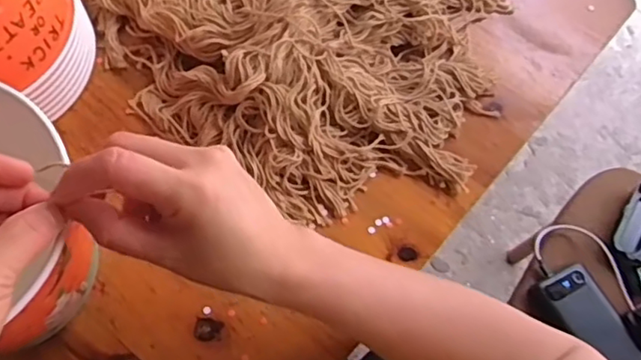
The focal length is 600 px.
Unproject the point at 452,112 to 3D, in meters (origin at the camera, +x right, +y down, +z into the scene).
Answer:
(0.104, -0.054, 0.494)

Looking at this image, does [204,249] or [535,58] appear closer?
[204,249]

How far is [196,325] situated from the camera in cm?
42.6

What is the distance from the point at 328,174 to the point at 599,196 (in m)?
0.503

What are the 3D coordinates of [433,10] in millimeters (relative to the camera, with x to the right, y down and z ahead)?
(93, -142, 513)

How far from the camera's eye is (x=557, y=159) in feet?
4.196

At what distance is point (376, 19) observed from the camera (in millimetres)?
495

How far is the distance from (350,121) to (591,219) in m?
0.479

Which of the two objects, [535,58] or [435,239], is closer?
[435,239]

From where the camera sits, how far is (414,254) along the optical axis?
0.462m

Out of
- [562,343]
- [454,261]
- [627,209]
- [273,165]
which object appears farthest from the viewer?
[454,261]

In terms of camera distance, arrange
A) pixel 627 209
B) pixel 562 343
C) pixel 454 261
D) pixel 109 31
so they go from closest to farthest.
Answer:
pixel 562 343
pixel 109 31
pixel 627 209
pixel 454 261

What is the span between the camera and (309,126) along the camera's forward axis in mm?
452

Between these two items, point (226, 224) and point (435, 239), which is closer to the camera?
point (226, 224)

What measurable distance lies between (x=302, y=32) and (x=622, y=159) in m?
1.048

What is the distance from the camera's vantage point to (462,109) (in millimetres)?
501

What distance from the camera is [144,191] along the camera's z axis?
0.909ft

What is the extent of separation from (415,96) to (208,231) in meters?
0.254

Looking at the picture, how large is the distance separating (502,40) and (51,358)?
445mm

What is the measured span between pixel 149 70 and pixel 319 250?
237mm

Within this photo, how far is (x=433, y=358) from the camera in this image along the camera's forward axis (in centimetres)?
38.4

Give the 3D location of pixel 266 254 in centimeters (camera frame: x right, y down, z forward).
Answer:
(-3.0, 4.0, 32.0)

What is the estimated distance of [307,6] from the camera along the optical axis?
46.8 cm
